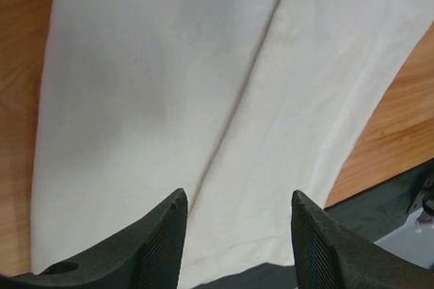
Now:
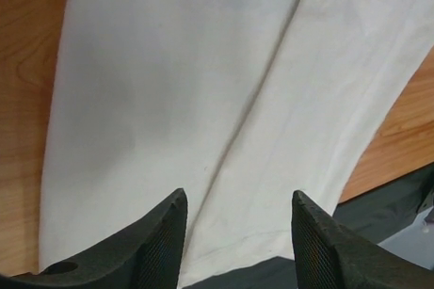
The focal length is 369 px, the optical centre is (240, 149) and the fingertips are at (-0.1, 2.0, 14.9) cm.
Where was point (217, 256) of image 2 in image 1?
[205, 265]
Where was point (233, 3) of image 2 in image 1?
[204, 36]
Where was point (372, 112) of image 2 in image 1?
[350, 123]
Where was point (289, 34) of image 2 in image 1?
[261, 59]
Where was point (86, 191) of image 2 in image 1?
[74, 204]
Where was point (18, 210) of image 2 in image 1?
[9, 225]
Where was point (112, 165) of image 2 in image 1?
[98, 180]
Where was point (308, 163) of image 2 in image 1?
[290, 173]
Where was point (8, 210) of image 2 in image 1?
out of view
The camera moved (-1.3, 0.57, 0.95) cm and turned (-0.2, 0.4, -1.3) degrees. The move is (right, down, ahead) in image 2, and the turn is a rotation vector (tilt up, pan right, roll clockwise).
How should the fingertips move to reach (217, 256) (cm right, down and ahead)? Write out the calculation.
In image 1: (205, 265)
Lens distortion: small
Without the rotation = (205, 265) rotated by (0.2, -0.4, 1.3) degrees = (200, 263)
Parallax in x = 200 − 217 = -17 px
Pixels from centre = 200 − 240 = -40 px
Depth = (focal length × move right − pixels from centre × move ahead) ÷ parallax = (369 × (-1.3) − (-40) × 0.95) ÷ (-17) = (-479.7 − (-38)) ÷ (-17) = -441.7 ÷ (-17) = 26.0 cm
Right of the camera = (x − centre x) × depth ÷ focal length = (217 − 240) × 26.0 ÷ 369 = -1.6 cm
Down from the camera = (y − centre y) × depth ÷ focal length = (256 − 149) × 26.0 ÷ 369 = 7.5 cm
From the fingertips = (right, down, depth) − fingertips = (-1.6, 7.5, 26.0) − (-0.1, 2.0, 14.9) = (-1.5, 5.5, 11.1) cm
Would the fingertips close on that exact spot? no
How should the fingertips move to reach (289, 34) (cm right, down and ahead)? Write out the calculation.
In image 1: (261, 59)
Lens distortion: small
Without the rotation = (261, 59) rotated by (0.2, -0.4, 1.3) degrees = (260, 58)
Parallax in x = 260 − 289 = -29 px
Pixels from centre = 260 − 240 = 20 px
Depth = (focal length × move right − pixels from centre × move ahead) ÷ parallax = (369 × (-1.3) − 20 × 0.95) ÷ (-29) = (-479.7 − 19) ÷ (-29) = -498.7 ÷ (-29) = 17.2 cm
Right of the camera = (x − centre x) × depth ÷ focal length = (289 − 240) × 17.2 ÷ 369 = 2.3 cm
Down from the camera = (y − centre y) × depth ÷ focal length = (34 − 149) × 17.2 ÷ 369 = -5.4 cm
From the fingertips = (right, down, depth) − fingertips = (2.3, -5.4, 17.2) − (-0.1, 2.0, 14.9) = (2.4, -7.4, 2.3) cm
Would the fingertips close on that exact spot? no
